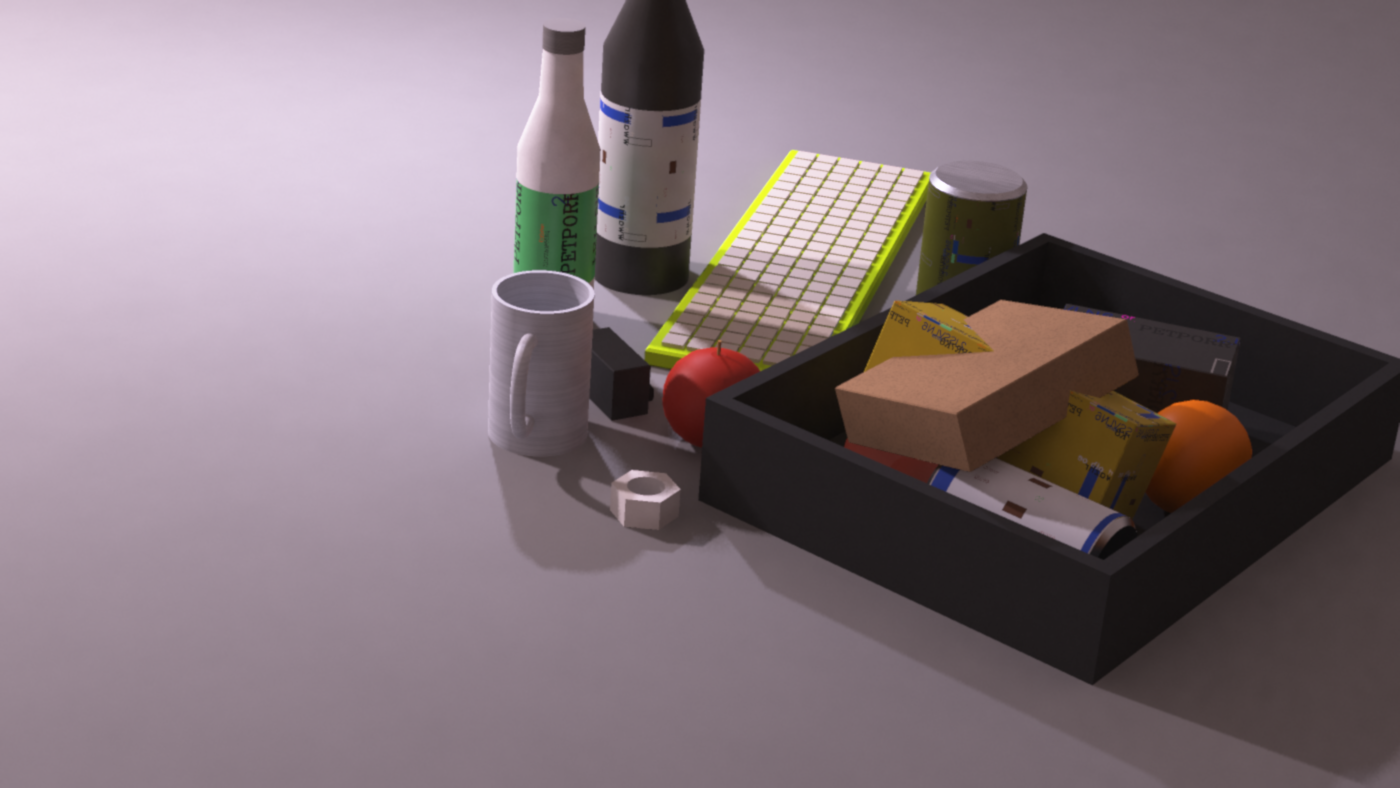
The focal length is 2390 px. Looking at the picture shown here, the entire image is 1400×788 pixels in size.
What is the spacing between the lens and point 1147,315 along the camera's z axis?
1.752 metres

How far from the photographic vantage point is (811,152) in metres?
2.129

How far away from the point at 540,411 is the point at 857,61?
0.891 meters

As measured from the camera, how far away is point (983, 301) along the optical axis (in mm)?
1741

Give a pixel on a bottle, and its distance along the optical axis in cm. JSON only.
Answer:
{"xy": [558, 164], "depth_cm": 169.3}

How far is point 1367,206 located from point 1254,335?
462mm

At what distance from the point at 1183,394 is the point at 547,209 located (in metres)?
0.465

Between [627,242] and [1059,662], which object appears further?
[627,242]

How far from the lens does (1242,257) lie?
6.493 feet

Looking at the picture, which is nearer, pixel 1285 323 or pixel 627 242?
pixel 1285 323

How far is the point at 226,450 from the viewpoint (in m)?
1.574

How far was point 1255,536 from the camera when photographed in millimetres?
1516

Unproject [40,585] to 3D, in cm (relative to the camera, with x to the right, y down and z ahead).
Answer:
(-39.0, 11.3, 141.3)

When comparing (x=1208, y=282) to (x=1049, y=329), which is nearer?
(x=1049, y=329)

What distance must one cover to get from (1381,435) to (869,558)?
40.5 centimetres

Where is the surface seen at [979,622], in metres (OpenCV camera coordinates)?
(0.168, 0.137, 1.432)

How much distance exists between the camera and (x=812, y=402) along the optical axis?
1602 millimetres

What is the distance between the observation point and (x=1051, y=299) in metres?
1.803

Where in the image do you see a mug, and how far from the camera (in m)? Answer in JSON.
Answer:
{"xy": [540, 362], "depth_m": 1.563}
